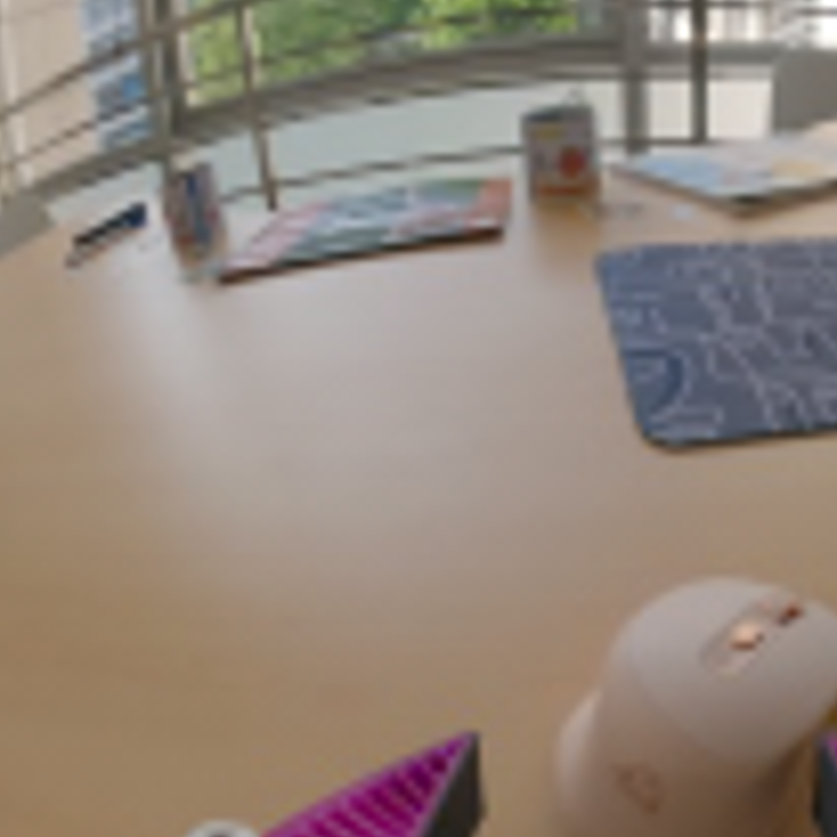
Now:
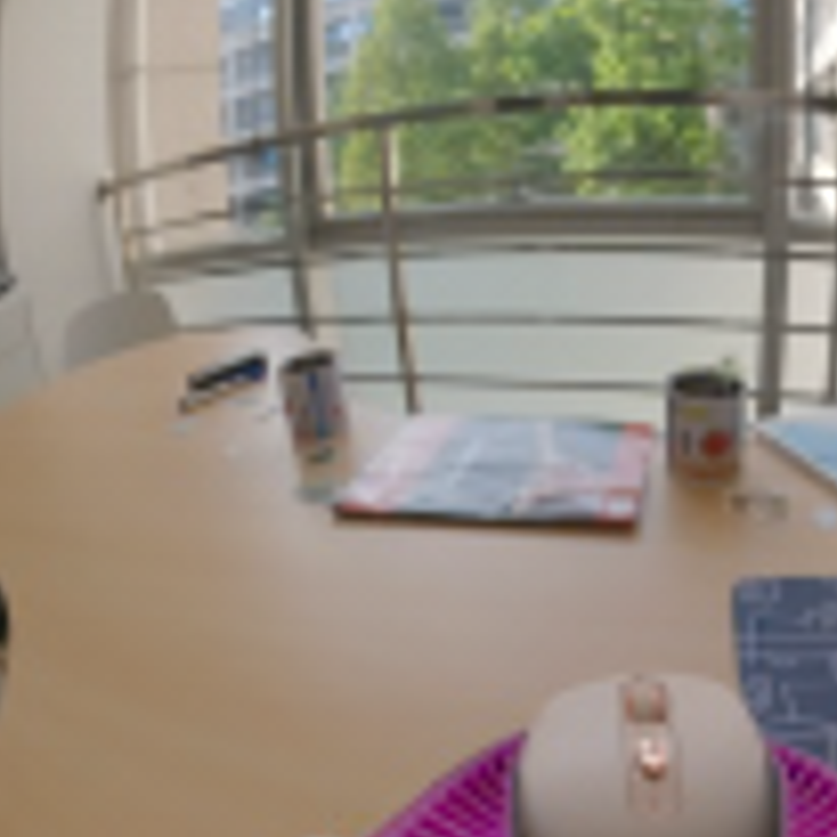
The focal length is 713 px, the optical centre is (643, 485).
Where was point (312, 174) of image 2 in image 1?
[174, 67]
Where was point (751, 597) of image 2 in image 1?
[613, 261]
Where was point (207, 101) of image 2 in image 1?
[68, 37]
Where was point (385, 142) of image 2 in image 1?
[243, 23]
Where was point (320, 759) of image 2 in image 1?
[205, 439]
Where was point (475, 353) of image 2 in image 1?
hidden
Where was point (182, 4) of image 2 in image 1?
out of view
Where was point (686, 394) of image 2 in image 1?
[539, 123]
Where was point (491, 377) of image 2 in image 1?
hidden
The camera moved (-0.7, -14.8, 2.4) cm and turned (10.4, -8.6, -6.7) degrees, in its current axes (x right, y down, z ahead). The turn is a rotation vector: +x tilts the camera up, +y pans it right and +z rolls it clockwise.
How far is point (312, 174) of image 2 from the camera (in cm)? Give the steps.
Match in image 1: (174, 67)
Lens distortion: too large to triangulate
Depth ≈ 202.3 cm
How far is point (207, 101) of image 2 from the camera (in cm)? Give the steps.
Match in image 1: (68, 37)
Lens distortion: too large to triangulate
Depth ≈ 220.5 cm
